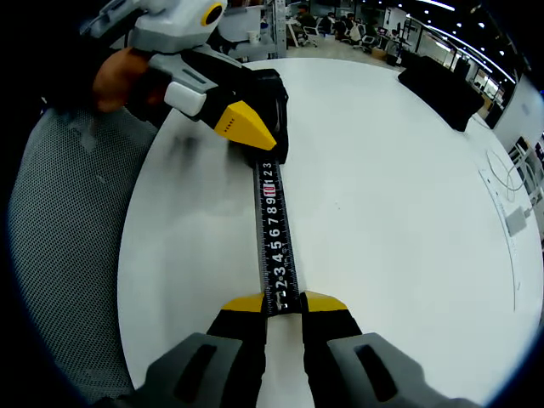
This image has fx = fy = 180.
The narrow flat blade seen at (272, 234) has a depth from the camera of thirteen centimetres.
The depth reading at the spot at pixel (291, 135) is twenty centimetres.
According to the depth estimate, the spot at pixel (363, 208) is sixteen centimetres from the camera.
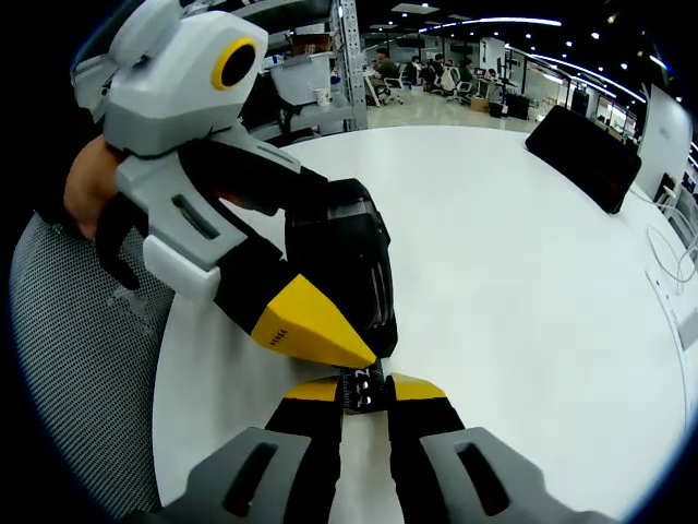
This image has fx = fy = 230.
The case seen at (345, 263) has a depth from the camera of nine centimetres.
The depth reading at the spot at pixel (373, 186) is twenty-five centimetres.
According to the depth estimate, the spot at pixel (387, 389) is ten centimetres from the camera.
